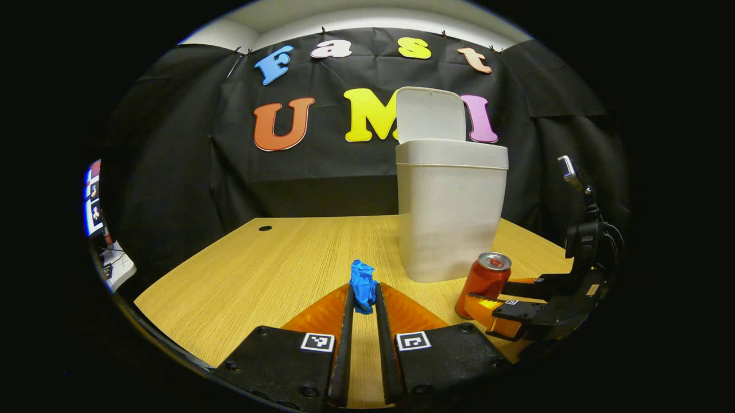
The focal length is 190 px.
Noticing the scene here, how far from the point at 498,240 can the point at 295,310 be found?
545mm

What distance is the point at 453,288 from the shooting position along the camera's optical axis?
27.3cm

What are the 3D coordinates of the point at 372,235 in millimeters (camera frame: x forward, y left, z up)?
(521, -24, -79)

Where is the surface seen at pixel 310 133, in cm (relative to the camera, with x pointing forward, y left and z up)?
(65.0, 21.6, 35.2)

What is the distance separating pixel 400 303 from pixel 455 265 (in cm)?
22.6

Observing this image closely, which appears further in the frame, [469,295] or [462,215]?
[462,215]

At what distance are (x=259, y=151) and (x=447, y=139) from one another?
0.698 m

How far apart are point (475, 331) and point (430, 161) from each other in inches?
9.01

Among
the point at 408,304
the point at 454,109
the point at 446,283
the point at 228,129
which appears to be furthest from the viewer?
the point at 228,129

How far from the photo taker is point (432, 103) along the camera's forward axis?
1.166 feet

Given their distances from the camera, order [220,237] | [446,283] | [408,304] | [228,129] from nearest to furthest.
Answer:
[408,304] < [446,283] < [228,129] < [220,237]

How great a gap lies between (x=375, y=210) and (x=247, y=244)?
481mm

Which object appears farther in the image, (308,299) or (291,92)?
(291,92)

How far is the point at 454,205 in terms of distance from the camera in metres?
0.251

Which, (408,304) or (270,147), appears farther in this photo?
(270,147)

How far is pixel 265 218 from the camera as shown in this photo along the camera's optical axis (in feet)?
2.213

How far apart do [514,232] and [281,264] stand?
2.312 feet

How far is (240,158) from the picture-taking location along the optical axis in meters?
0.633

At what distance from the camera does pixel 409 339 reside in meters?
0.064

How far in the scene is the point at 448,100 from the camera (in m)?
0.351

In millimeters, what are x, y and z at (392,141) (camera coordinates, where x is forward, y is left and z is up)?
(678, -111, 313)

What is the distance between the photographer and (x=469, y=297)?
0.175 metres

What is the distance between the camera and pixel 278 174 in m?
0.666
